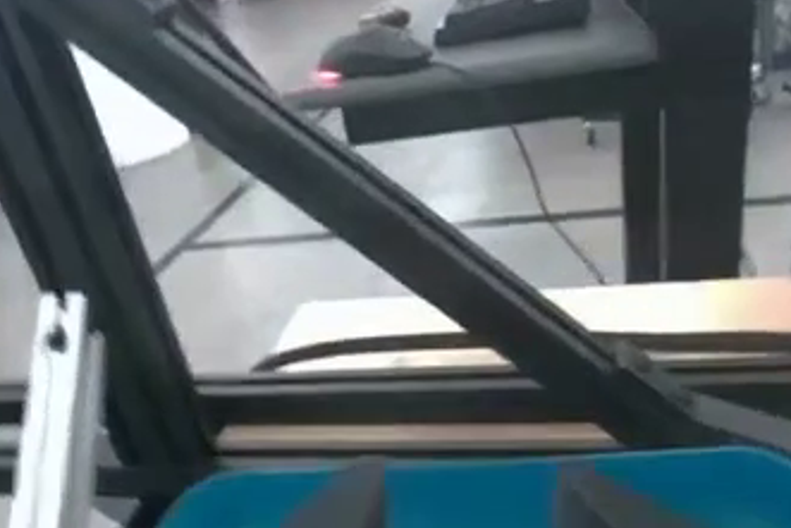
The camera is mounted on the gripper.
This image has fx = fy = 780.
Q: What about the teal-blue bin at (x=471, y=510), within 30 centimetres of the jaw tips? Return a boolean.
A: true
